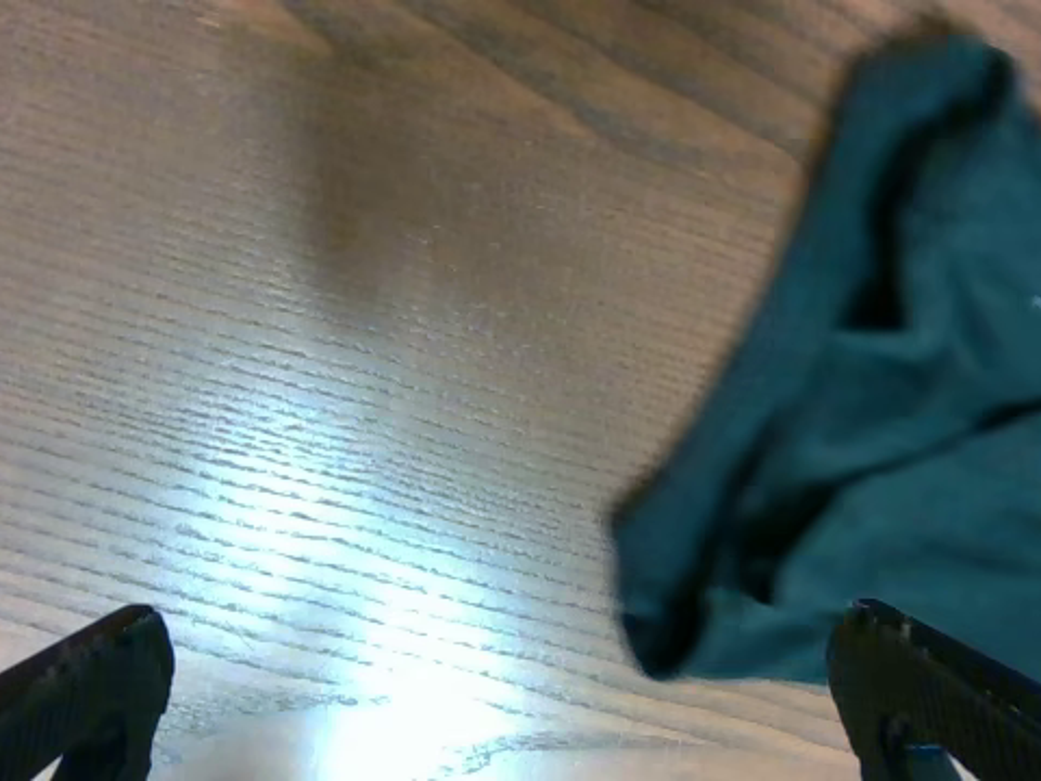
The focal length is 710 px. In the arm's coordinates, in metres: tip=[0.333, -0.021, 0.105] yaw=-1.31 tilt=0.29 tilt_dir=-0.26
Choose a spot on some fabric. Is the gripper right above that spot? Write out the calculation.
Fabric: at (927, 463)
Going straight down, the gripper lands at: (440, 426)
Gap right in the picture ≈ 0.159 m
Gap up in the picture ≈ -0.016 m
Picture right, in the arm's axes = (cos(yaw), sin(yaw)) = (cos(-1.31), sin(-1.31)) = (0.258, -0.966)
Picture up, in the arm's axes = (-sin(yaw), cos(yaw)) = (0.966, 0.258)
Move = gap right × picture right + gap up × picture up = 0.159 × (0.258, -0.966) + (-0.016) × (0.966, 0.258) = (0.026, -0.158) m
Goal = tip + move = (0.333, -0.021) + (0.026, -0.158) = (0.359, -0.179) m
Length of the move = √(0.026² + (-0.158)²) = 0.160 m
Lined up (within 0.02 m)? 0.160 ≥ 0.02, so no
